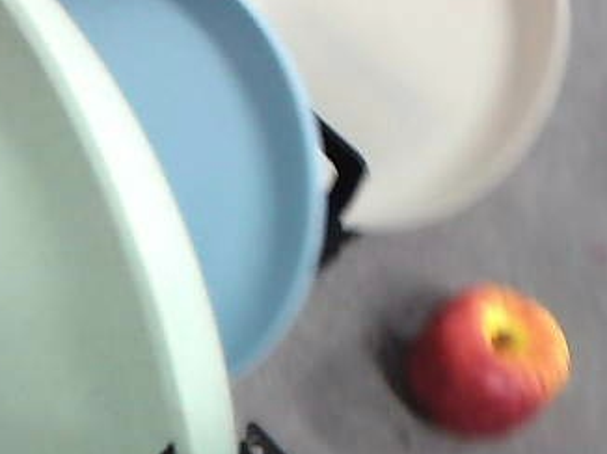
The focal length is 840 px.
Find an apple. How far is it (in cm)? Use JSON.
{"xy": [488, 363], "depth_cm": 39.0}
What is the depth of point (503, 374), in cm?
38.9
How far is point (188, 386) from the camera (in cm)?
9.8
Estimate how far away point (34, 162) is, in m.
0.15
